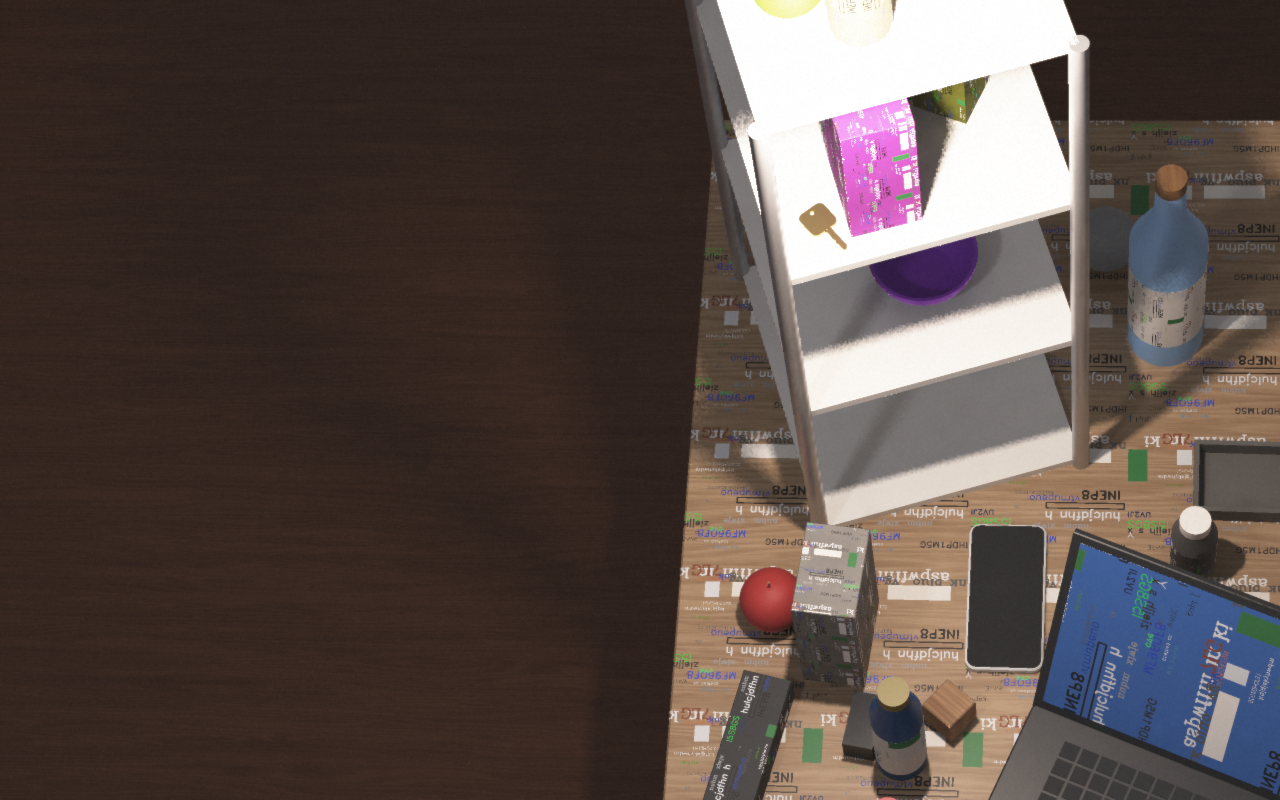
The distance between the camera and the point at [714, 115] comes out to 10.8 ft.
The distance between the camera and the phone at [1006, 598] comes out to 11.0 ft.
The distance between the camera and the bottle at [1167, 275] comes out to 10.9 ft.
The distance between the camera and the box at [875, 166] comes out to 9.5 ft.
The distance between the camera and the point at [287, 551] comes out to 14.6 ft.
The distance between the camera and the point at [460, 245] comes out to 15.2 ft.
